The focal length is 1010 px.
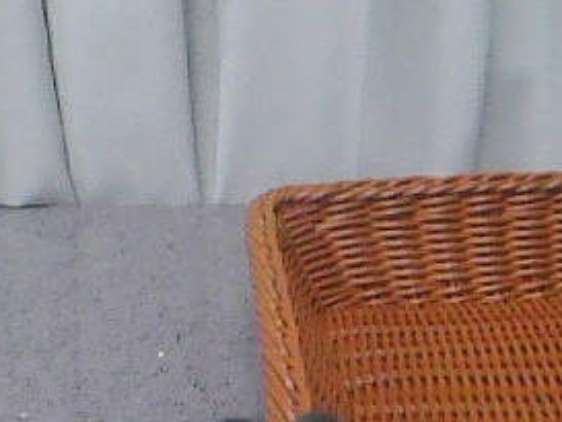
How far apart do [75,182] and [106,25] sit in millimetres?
109

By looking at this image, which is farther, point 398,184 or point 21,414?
point 398,184

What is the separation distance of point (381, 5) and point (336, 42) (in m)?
0.034

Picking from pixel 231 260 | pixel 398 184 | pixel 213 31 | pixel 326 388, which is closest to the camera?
pixel 326 388

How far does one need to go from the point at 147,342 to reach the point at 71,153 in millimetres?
193

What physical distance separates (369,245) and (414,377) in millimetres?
87

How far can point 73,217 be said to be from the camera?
0.646 m

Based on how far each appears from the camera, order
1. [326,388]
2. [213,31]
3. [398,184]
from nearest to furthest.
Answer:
[326,388]
[398,184]
[213,31]

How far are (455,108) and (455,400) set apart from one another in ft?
0.880

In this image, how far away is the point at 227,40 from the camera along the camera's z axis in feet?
2.035

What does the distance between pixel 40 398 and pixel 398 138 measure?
302mm

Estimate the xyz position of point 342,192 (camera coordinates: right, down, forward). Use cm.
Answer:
(3.0, -0.9, 50.0)

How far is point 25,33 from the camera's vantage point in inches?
23.81

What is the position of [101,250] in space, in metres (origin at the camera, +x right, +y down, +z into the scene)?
(-0.106, 0.023, 0.598)

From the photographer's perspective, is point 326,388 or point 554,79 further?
point 554,79

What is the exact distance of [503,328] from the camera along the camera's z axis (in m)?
0.481

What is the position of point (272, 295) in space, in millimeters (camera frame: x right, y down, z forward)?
(-3, 33, 394)

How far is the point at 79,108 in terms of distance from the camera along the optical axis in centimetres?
62.9

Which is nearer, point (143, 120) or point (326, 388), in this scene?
point (326, 388)

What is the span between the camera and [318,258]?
0.499 meters

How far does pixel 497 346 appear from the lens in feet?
1.525

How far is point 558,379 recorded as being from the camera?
0.438 meters

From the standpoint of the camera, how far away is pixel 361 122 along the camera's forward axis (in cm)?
64.3
